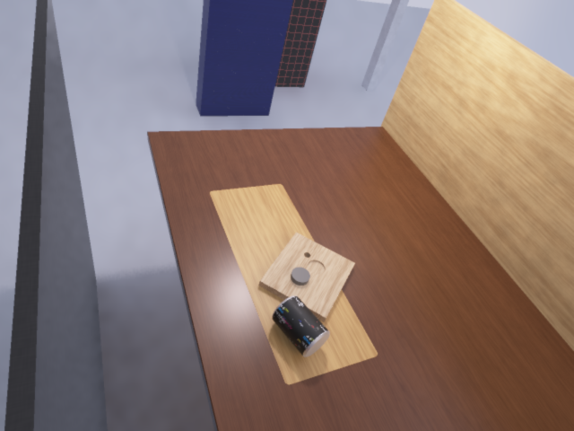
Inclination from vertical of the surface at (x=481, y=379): 90°
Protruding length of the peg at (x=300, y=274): 0.5 inches
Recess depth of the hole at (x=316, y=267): 0.2 inches
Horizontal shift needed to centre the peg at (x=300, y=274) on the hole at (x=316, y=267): 2.4 inches
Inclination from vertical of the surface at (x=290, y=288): 90°
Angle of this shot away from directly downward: 47°
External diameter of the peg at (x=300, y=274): 1.8 inches
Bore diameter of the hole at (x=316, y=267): 1.8 inches
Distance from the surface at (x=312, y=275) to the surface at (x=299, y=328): 7.6 inches
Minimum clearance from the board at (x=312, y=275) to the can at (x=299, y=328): 0.6 inches
